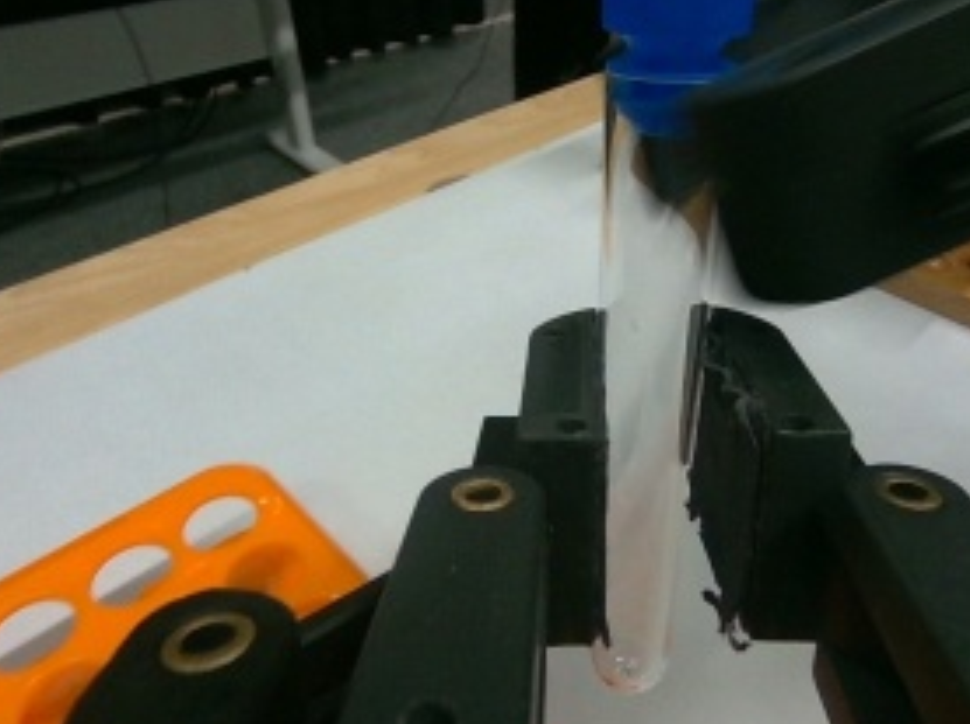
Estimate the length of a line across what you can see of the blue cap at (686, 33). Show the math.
Real span ≈ 1.1 cm
Endpoints: (614, 33), (744, 33)
Apparent span = 744 - 614 = 130 px
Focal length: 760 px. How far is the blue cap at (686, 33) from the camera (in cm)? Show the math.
Distance = focal length · real span / apparent span = 760 · 1.1 / 130 = 6.4 cm
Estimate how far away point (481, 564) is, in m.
0.062
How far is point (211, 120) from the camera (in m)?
1.986
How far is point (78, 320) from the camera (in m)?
0.364
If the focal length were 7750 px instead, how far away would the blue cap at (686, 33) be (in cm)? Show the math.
Distance = focal length · real span / apparent span = 7750 · 1.1 / 130 = 65.6 cm
